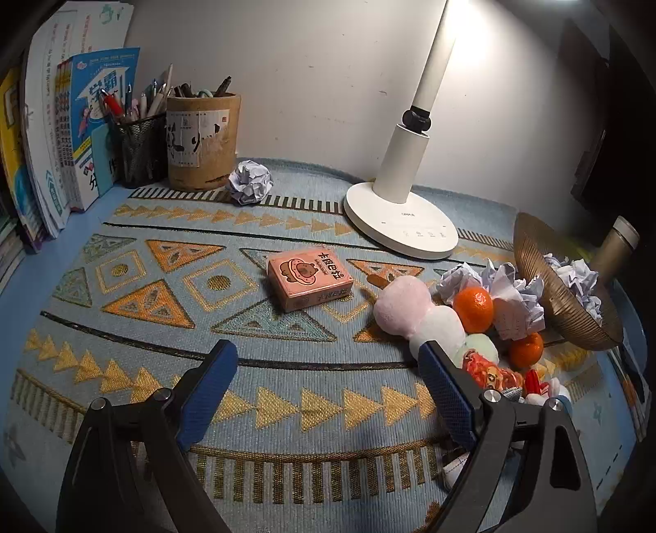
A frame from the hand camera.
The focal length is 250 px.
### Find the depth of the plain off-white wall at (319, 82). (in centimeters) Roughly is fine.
Approximately 27 centimeters

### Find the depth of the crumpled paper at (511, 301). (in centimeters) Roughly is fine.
Approximately 16 centimeters

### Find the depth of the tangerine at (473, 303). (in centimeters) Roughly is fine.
Approximately 17 centimeters

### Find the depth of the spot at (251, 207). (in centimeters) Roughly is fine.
Approximately 27 centimeters

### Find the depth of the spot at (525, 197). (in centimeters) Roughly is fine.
Approximately 39 centimeters

